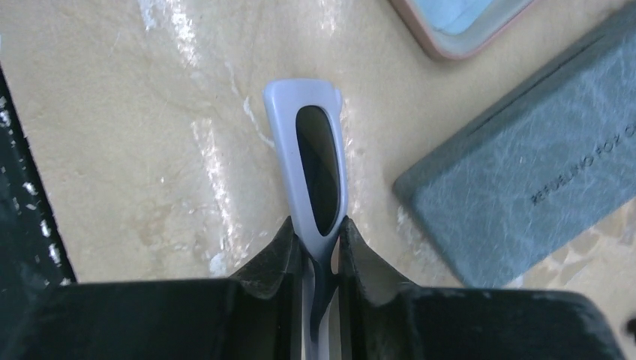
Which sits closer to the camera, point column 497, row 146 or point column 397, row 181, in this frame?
point column 497, row 146
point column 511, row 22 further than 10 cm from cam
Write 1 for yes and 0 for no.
1
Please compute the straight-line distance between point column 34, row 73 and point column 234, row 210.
10.8 cm
